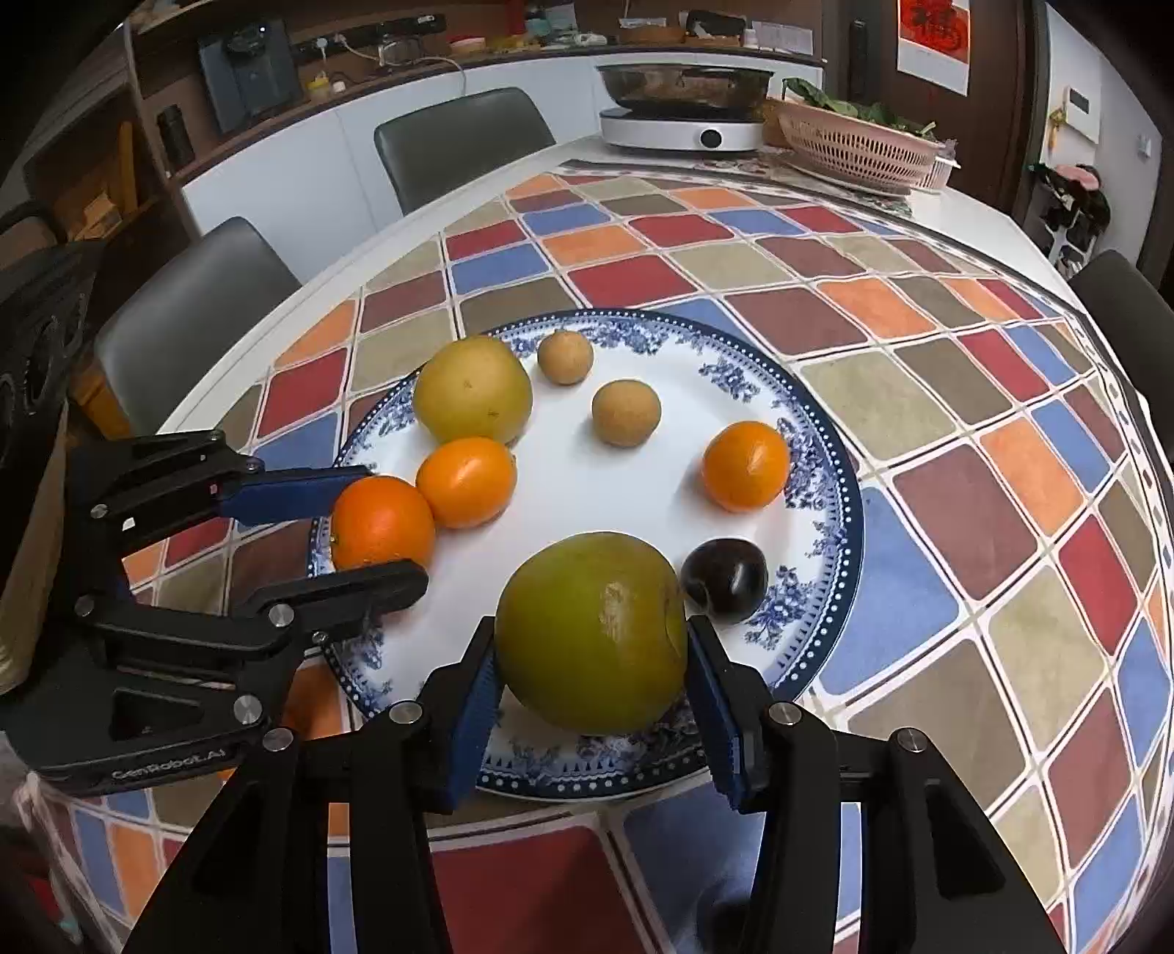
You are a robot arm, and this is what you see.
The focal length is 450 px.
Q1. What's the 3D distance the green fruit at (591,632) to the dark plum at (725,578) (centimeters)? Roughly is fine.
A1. 5 centimeters

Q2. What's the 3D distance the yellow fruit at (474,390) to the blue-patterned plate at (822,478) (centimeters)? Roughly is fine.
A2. 13 centimeters

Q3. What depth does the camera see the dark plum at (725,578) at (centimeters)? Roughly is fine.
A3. 13 centimeters

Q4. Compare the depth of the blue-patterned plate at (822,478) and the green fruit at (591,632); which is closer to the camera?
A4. the green fruit

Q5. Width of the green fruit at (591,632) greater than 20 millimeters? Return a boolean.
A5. true

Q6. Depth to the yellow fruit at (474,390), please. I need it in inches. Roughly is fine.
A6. 6 inches

